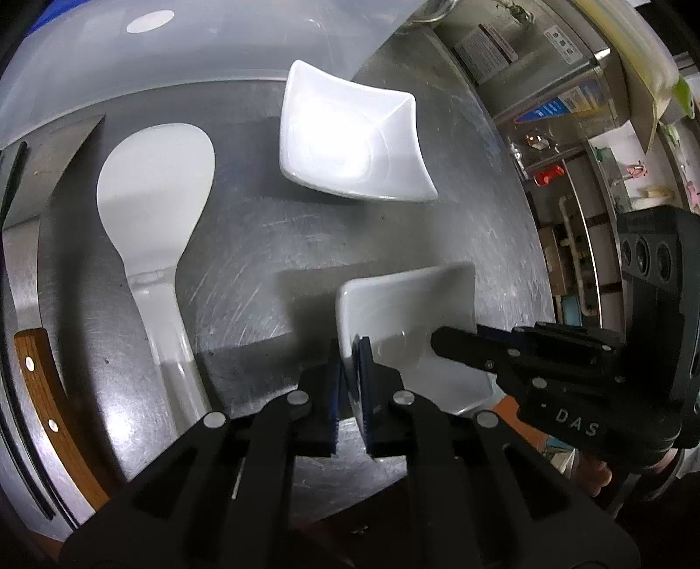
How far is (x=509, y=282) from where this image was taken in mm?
233

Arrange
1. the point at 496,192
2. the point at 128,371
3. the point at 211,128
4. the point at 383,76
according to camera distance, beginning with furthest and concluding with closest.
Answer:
the point at 496,192, the point at 383,76, the point at 211,128, the point at 128,371

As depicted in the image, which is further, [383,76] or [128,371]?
[383,76]

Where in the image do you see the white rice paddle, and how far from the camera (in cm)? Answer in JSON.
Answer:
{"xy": [153, 210], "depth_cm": 10.8}

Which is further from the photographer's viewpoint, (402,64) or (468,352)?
(402,64)

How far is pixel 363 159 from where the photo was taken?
168mm

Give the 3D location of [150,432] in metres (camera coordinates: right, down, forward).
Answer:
(-0.099, 0.072, 0.092)

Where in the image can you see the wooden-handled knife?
(48,394)

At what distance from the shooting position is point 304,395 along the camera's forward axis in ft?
0.273

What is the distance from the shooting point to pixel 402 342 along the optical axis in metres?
0.157

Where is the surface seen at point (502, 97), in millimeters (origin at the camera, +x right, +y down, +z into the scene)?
(234, -291, 287)

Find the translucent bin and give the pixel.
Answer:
(175, 48)

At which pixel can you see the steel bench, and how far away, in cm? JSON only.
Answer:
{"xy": [271, 245], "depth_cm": 13.6}

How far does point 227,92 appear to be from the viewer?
13.1 cm

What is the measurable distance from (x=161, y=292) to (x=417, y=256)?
0.157 meters

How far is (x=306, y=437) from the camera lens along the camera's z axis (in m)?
0.069

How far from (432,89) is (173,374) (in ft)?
1.139

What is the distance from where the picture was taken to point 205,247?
12.0 cm

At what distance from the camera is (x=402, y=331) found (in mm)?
156

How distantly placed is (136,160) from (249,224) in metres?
0.082

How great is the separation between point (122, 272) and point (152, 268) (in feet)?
0.061
